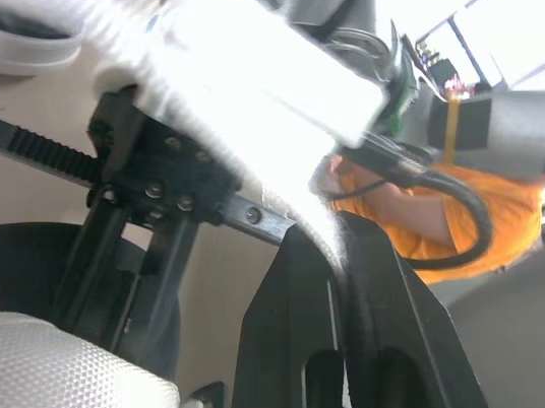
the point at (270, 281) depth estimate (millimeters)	67
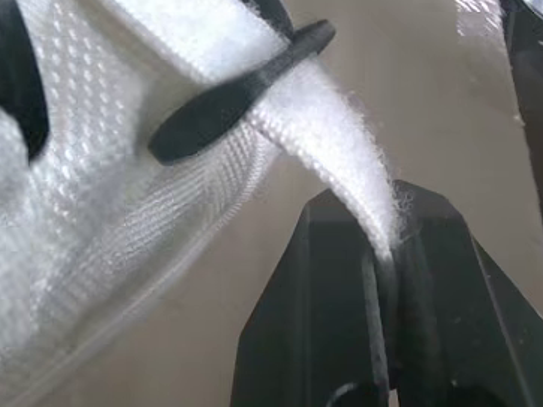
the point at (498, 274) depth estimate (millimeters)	68
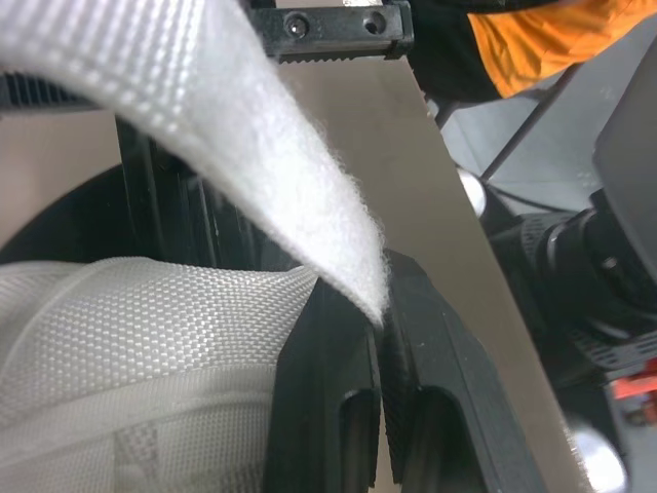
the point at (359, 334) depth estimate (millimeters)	66
